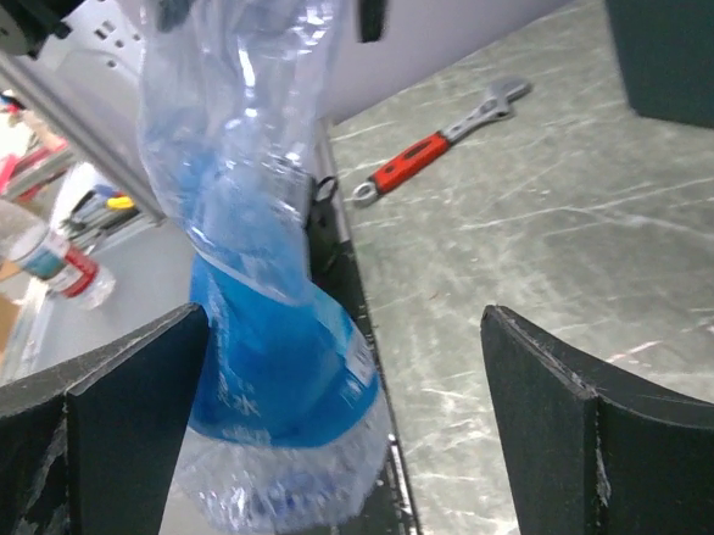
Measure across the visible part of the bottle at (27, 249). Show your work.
True size: about 6.5 cm
Edge pixels: (17, 265), (46, 222)
Size in the image = sqrt((46 - 17)^2 + (265 - 222)^2) = 52 px
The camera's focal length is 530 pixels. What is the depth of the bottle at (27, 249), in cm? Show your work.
Distance from the camera = focal length * true size / size in the image = 530 * 6.5 / 52 = 66.2 cm
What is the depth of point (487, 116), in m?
0.64
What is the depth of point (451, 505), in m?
0.39
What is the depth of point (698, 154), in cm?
48.3
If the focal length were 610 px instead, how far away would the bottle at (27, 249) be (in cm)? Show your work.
Distance from the camera = focal length * true size / size in the image = 610 * 6.5 / 52 = 76.2 cm
